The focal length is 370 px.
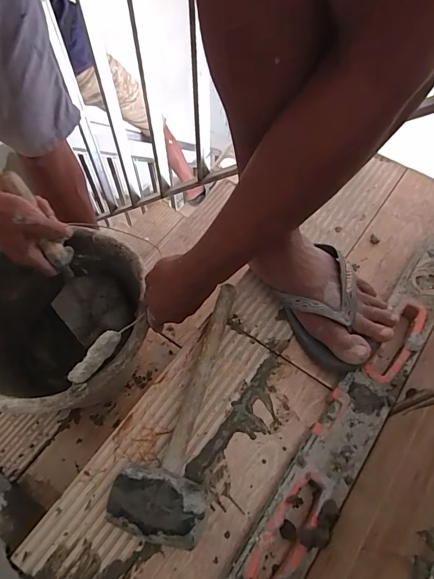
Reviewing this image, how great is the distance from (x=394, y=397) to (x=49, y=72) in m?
0.646

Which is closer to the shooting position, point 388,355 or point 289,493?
point 289,493

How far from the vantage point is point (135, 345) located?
48.7cm

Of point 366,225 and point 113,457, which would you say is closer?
point 113,457

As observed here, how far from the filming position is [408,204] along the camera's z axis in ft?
1.965

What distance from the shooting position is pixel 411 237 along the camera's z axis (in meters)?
0.559

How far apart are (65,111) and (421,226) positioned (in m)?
0.589

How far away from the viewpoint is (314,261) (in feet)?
1.468

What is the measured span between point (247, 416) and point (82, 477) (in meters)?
0.192

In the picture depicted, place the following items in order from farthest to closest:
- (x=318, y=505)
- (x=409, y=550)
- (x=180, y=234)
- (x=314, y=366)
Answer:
(x=180, y=234)
(x=314, y=366)
(x=318, y=505)
(x=409, y=550)

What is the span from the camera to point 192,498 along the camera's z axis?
12.77 inches

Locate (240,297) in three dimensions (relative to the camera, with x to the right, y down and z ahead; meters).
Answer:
(0.031, 0.013, 0.493)

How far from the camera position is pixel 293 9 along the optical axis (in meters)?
0.257

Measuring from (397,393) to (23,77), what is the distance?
643 mm

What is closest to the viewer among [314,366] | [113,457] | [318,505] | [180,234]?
[318,505]

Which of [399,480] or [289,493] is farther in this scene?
[289,493]

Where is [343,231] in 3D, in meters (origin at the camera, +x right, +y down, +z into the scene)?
(0.186, -0.082, 0.564)

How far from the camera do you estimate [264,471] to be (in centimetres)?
39.1

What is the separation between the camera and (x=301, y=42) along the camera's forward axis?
0.870 feet

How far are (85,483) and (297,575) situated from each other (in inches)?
9.01

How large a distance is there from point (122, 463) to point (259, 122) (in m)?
0.359

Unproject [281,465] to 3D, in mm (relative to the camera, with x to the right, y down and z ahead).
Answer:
(71, 194, 395)

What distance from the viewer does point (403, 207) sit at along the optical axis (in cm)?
59.5
